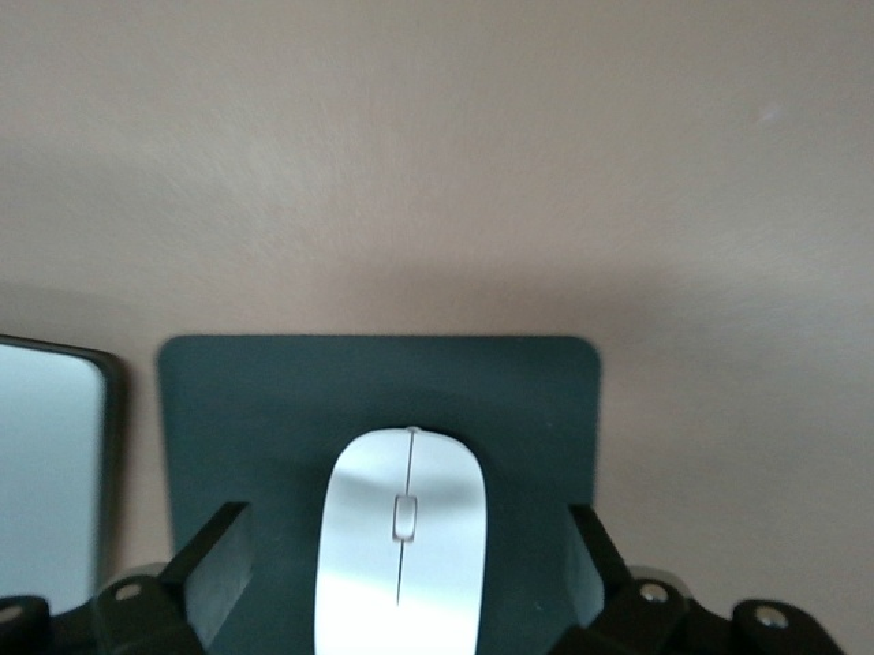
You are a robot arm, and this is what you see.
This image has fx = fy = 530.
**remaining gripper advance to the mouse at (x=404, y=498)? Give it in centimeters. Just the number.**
2.2

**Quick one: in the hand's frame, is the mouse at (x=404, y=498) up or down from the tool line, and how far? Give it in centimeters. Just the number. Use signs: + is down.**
-0.2

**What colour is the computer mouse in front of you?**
The computer mouse is white.

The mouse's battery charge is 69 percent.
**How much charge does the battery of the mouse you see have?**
The mouse's battery is at 69 percent.

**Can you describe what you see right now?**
I see a white computer mouse on a dark mouse pad between my black gripper fingers, with part of a pale, dark-edged object to the left on a beige surface.

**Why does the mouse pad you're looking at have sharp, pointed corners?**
The corners of the mouse pad I can see are actually rounded, not sharp.

